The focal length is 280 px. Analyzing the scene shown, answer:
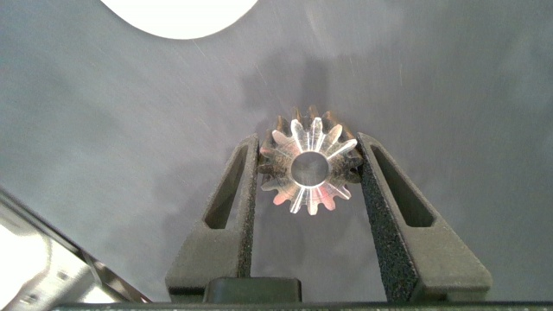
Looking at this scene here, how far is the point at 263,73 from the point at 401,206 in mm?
137

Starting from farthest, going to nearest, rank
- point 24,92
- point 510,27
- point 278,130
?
point 24,92 → point 510,27 → point 278,130

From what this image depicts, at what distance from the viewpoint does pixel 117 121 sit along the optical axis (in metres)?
0.212

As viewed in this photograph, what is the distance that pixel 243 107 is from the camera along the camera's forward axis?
7.97 inches

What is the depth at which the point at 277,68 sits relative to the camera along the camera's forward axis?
19.4cm

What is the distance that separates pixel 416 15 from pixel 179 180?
0.205 meters

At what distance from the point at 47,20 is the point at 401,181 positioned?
252 mm

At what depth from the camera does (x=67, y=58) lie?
20.2cm

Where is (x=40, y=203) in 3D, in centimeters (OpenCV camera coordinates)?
(-20.4, 4.0, 23.6)

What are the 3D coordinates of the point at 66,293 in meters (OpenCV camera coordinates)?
(-0.243, 0.157, 0.317)

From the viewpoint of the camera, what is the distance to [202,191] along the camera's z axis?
22.3 centimetres

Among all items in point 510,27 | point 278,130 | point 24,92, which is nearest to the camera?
point 278,130

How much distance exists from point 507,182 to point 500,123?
1.78 inches

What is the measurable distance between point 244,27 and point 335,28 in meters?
0.060

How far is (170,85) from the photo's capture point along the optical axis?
202mm

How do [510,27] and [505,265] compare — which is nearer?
[510,27]

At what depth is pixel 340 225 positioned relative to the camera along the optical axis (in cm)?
22.2

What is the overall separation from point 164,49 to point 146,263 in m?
0.181

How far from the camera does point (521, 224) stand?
0.211m

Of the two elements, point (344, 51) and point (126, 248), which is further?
point (126, 248)

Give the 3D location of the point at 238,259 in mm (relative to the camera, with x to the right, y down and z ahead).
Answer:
(-10, 25, 68)

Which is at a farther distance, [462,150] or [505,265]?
[505,265]

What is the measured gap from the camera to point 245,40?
19.0cm
